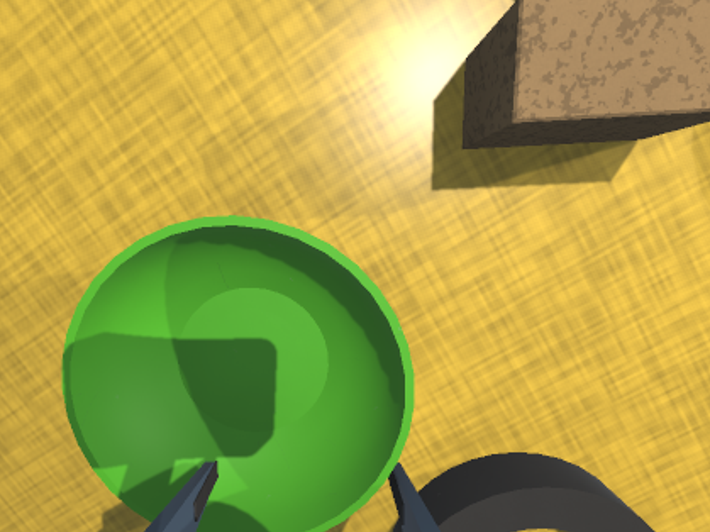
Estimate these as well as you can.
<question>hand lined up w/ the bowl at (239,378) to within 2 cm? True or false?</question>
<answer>false</answer>
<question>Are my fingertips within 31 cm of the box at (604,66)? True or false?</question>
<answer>true</answer>
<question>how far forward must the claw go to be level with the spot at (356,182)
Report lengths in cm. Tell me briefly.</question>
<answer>Still 1.3 cm.</answer>
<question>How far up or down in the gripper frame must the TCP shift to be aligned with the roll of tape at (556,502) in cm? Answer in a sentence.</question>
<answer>Offset is 1.0 cm down.</answer>
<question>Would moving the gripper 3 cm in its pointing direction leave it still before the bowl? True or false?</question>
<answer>false</answer>
